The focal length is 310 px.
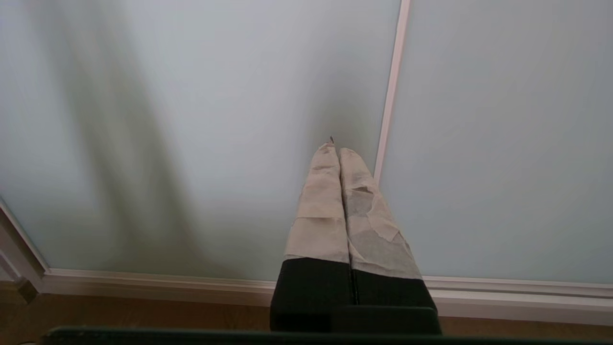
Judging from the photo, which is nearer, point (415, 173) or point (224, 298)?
point (415, 173)

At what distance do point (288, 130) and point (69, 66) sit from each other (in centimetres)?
36.0

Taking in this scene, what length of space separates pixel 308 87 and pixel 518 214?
492 millimetres

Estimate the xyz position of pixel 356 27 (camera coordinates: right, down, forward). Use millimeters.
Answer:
(68, -204, 434)

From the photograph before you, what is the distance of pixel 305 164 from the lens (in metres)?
0.561

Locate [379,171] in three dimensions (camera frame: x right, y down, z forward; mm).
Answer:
(129, -4, 563)

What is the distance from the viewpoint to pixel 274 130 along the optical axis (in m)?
0.529

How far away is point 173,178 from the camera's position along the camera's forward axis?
600 mm

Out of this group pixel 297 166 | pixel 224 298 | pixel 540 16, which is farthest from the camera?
pixel 224 298

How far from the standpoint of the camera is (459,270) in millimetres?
720

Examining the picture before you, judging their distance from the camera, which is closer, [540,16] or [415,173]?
[540,16]

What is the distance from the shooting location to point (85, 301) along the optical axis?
2.592 ft

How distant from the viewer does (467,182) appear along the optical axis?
0.575m

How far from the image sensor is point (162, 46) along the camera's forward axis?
46.2 cm

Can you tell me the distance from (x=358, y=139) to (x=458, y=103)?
16.5 cm

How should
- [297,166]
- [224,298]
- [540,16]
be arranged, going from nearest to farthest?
[540,16], [297,166], [224,298]

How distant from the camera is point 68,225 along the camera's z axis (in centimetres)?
68.7

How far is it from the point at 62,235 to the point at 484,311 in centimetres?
103.7

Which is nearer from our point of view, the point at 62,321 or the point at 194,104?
the point at 194,104

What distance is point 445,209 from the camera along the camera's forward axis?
61.4cm

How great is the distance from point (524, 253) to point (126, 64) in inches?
33.96

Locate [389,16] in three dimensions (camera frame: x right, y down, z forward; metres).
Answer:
(0.112, -0.215, 0.423)

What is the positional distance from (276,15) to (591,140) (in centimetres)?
55.2
